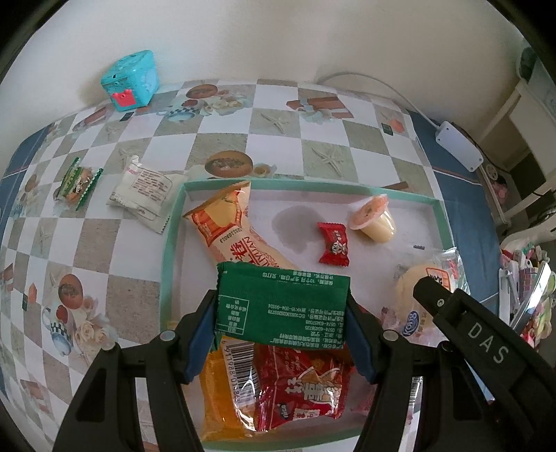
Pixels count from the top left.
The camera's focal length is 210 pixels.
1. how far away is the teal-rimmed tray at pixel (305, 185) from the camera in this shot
~19.5 cm
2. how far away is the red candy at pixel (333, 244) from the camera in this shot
~18.6 cm
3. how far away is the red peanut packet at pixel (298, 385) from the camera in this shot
~11.9 cm
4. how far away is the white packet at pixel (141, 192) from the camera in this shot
~18.2 cm
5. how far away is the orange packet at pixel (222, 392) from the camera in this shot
~10.9 cm
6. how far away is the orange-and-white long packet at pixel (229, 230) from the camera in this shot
~15.2 cm
